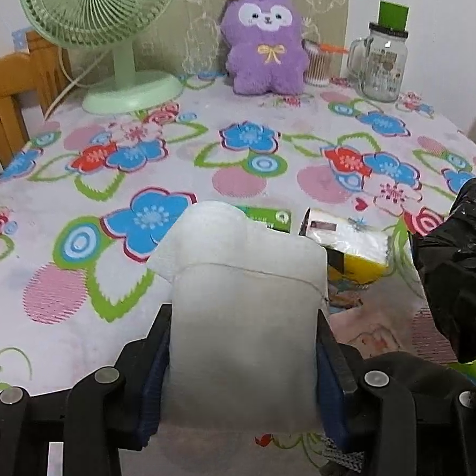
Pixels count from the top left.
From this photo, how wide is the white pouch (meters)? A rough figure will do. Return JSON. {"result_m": 0.05}
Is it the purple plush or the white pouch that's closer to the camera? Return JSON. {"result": "white pouch"}
